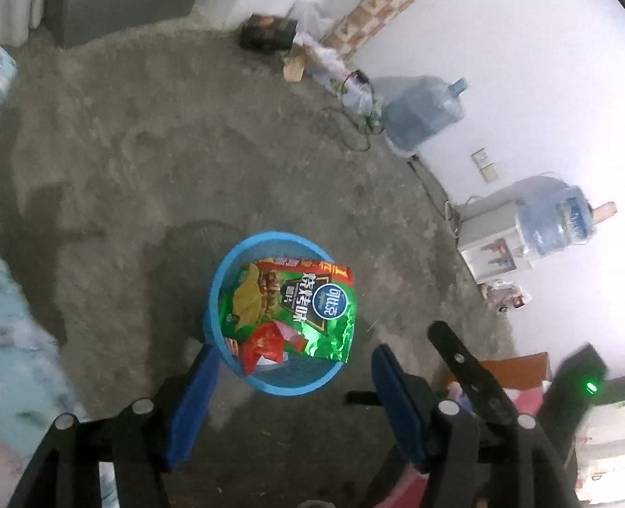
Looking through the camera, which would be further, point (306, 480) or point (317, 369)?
point (306, 480)

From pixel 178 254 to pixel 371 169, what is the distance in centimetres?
77.5

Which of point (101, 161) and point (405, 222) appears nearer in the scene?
point (101, 161)

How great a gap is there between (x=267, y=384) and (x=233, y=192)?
18.85 inches

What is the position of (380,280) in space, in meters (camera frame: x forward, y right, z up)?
(0.878, 0.212, -0.080)

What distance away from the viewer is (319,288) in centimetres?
44.4

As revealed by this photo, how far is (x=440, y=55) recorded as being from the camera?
38.44 inches

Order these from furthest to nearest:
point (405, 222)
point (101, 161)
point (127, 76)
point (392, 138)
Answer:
point (392, 138) → point (405, 222) → point (127, 76) → point (101, 161)

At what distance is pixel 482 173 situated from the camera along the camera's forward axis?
1230 mm

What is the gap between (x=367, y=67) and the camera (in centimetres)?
119.3

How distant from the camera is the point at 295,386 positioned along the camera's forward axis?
1.267 ft

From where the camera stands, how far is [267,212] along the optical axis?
718mm

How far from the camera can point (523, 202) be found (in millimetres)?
1165

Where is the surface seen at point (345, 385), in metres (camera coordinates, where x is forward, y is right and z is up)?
(0.695, 0.092, -0.343)

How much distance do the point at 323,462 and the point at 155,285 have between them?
0.590m

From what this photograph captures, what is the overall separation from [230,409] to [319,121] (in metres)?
0.948

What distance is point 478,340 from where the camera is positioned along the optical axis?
1204 millimetres

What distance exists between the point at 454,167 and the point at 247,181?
1.103 m

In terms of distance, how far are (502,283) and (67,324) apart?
1.789 meters

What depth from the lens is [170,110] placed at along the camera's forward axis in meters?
0.647

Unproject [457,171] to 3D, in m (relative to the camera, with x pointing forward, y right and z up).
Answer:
(1.308, 0.748, 0.437)

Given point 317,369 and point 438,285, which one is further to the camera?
point 438,285

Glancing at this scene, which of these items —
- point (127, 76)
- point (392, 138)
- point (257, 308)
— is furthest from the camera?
point (392, 138)
